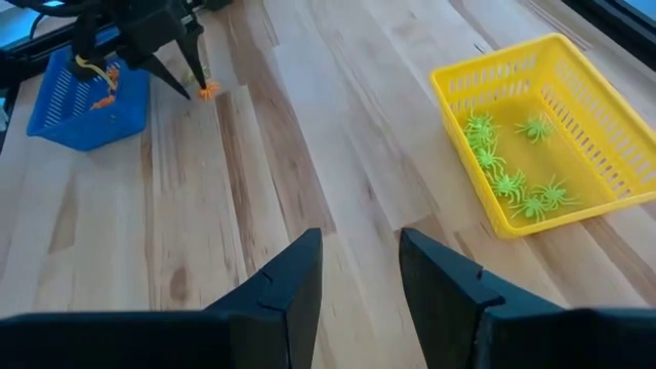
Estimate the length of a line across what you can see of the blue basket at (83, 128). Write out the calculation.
Real size: about 12.9 cm
Edge pixels: (41, 87), (145, 117)
Apparent size = sqrt((145 - 41)^2 + (117 - 87)^2) = 108 px
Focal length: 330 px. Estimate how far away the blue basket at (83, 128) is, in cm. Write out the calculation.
Distance from the camera = focal length * real size / apparent size = 330 * 12.9 / 108 = 39.4 cm
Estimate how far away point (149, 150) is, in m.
0.395
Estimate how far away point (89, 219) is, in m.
0.363
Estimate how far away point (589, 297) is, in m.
0.229
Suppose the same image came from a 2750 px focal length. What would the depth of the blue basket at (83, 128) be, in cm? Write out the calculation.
Distance from the camera = focal length * real size / apparent size = 2750 * 12.9 / 108 = 328.5 cm
